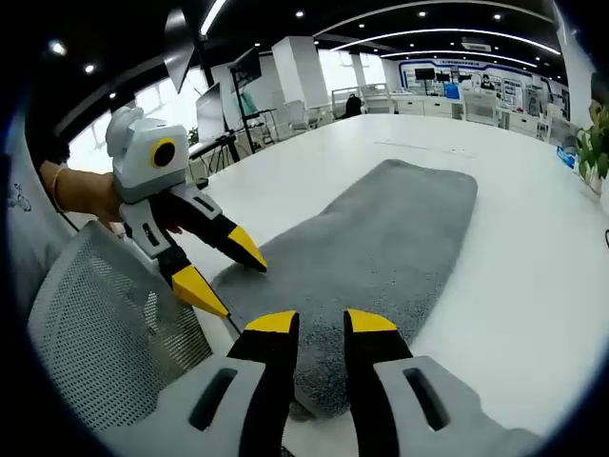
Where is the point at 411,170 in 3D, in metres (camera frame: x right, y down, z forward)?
(0.160, -0.083, 0.298)

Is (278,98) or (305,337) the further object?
(278,98)

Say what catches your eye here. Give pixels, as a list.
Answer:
- white table (532, 286)

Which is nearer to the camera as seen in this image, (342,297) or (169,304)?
(342,297)

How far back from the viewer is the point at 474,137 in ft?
1.560

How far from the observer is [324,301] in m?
0.157

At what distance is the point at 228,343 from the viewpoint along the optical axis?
0.496ft

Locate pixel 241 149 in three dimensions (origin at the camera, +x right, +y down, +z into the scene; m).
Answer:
(-0.867, -0.854, 2.157)

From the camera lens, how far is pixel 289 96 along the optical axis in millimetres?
3998

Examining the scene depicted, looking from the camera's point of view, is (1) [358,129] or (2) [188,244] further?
(1) [358,129]

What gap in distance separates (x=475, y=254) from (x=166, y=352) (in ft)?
1.101

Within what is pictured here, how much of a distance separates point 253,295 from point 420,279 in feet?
0.494

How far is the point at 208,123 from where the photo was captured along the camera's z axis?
775mm

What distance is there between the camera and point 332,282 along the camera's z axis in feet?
0.562

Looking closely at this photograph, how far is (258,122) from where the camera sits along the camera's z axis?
2294 millimetres

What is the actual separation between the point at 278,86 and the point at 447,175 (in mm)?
5532

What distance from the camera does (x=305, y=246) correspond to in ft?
0.715

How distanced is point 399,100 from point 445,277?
2970 mm
